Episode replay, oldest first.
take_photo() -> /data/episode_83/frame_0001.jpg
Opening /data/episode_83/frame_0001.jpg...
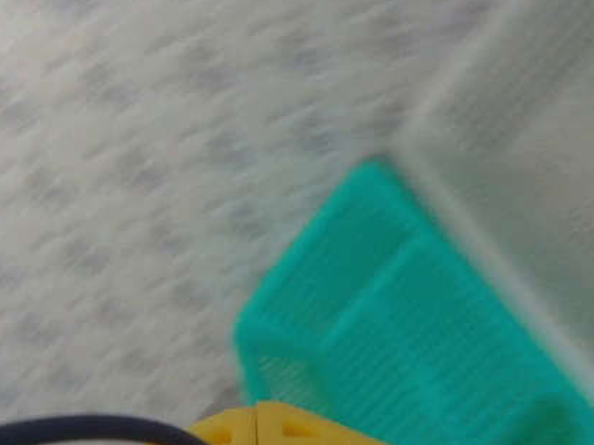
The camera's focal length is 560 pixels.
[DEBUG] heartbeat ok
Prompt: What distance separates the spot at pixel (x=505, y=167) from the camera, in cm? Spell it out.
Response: fifty-six centimetres

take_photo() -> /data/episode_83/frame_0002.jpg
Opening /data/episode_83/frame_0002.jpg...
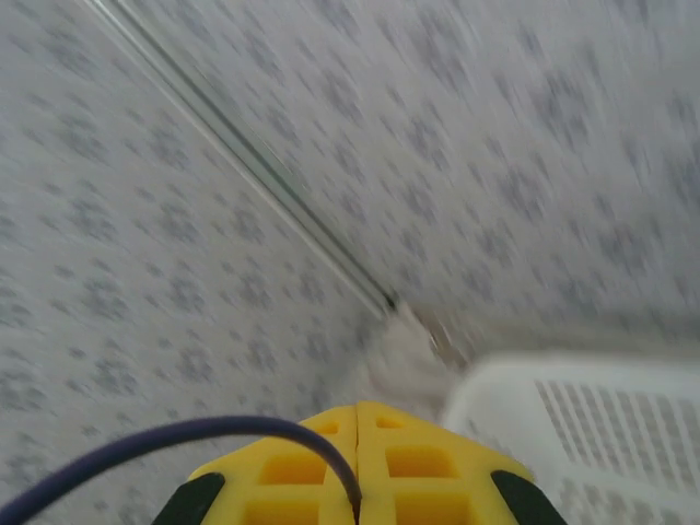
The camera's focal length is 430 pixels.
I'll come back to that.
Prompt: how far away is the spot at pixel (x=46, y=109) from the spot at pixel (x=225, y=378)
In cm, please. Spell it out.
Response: thirty-six centimetres

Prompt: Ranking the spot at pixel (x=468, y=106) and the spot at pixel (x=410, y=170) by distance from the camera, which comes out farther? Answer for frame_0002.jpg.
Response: the spot at pixel (x=410, y=170)

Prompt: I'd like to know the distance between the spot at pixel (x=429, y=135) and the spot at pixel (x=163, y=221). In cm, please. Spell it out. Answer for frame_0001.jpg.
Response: twenty-eight centimetres

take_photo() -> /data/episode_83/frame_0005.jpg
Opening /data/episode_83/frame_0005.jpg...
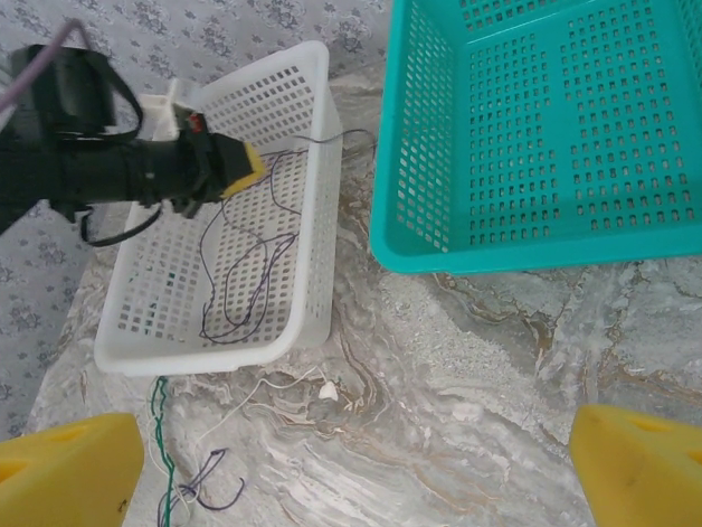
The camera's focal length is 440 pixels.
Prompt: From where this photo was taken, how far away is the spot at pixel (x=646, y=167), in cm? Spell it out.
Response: thirty-five centimetres

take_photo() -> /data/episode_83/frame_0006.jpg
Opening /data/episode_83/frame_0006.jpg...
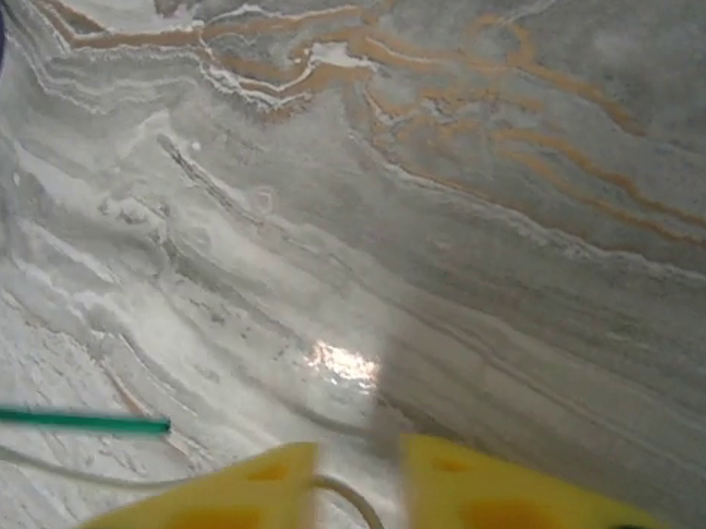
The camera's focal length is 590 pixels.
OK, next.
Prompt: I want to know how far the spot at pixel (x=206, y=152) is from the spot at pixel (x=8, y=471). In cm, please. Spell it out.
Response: eleven centimetres

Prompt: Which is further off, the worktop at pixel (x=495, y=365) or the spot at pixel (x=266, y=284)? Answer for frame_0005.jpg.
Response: the spot at pixel (x=266, y=284)

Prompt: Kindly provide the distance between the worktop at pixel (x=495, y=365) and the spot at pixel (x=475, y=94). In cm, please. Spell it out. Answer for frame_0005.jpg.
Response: twenty-eight centimetres

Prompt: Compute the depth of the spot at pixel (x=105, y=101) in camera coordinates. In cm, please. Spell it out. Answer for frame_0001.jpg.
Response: forty-eight centimetres

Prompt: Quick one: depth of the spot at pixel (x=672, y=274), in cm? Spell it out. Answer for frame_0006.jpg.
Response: seven centimetres

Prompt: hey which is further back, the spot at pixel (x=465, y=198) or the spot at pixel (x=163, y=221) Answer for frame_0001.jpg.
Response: the spot at pixel (x=163, y=221)

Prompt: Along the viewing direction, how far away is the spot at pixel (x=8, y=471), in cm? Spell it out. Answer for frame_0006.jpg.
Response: sixteen centimetres

